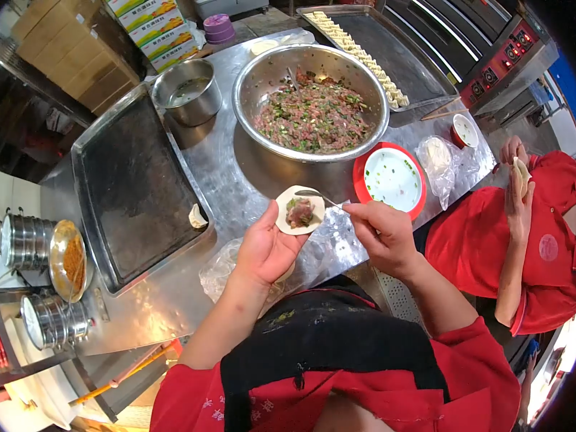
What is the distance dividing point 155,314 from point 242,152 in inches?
20.31

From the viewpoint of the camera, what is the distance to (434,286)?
247 mm

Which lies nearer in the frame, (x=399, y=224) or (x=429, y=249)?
(x=399, y=224)

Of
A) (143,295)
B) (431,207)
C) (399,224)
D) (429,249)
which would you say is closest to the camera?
(399,224)

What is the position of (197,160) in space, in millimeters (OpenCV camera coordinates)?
(-232, -145, 524)

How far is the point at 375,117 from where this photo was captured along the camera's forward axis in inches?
17.69

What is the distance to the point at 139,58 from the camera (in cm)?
126.2

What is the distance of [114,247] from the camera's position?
0.483m

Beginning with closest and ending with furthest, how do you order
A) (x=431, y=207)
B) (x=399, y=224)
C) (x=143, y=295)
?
1. (x=399, y=224)
2. (x=143, y=295)
3. (x=431, y=207)

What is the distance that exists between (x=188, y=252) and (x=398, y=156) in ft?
1.851

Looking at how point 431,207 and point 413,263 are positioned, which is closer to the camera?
point 413,263

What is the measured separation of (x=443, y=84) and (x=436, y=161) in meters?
0.394

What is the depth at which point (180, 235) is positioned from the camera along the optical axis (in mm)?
491

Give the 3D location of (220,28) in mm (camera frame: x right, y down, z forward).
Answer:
(-491, -1521, 1238)

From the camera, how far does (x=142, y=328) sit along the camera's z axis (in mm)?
453

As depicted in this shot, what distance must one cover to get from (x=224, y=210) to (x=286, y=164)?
7.96 inches

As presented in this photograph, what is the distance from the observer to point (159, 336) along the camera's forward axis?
448mm

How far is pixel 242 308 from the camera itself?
271 mm

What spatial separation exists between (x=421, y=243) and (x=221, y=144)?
2.314 ft

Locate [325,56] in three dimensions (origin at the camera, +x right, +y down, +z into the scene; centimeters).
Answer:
(11.0, -41.7, 46.7)

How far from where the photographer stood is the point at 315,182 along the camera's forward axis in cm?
55.5

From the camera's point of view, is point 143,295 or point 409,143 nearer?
point 143,295

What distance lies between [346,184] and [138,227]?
0.557 metres
